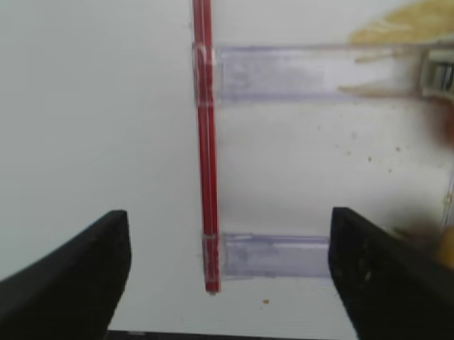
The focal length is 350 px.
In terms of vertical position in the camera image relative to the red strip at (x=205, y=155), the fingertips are further down.
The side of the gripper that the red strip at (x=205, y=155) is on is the left.
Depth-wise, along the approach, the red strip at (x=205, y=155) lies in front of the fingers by 11.6 centimetres.
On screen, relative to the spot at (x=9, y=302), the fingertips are higher.
